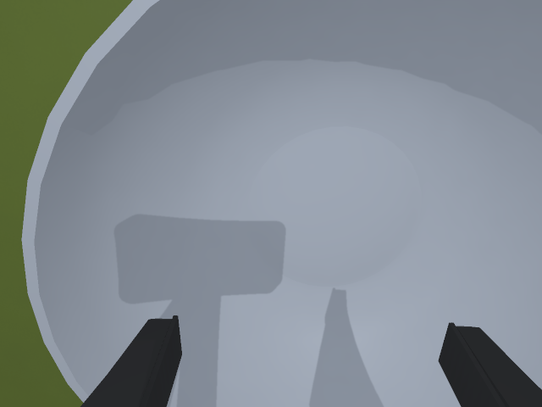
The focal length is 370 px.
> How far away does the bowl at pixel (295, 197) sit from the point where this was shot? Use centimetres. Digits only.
15.9
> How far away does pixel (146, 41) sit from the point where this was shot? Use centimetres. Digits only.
8.4
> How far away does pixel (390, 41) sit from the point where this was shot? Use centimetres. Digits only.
11.9
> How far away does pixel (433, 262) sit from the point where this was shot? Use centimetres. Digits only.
17.0
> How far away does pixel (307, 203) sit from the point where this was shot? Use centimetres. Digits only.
16.0
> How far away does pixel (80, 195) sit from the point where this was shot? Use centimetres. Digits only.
10.5
